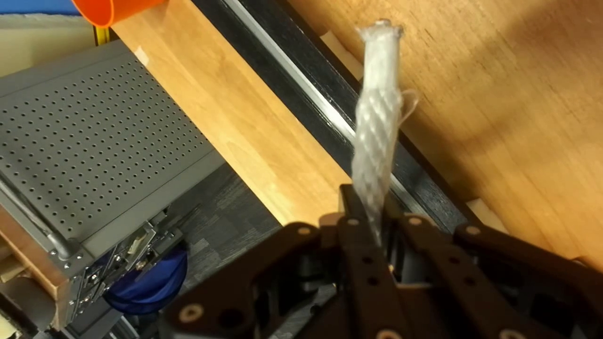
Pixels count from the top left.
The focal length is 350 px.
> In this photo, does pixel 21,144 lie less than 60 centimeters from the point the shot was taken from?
no
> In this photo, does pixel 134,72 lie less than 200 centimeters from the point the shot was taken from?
yes
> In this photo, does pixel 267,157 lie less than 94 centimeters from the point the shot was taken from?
yes
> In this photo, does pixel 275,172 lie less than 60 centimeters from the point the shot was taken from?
yes
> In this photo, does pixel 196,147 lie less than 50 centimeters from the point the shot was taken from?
no
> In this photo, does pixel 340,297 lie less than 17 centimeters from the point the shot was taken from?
yes
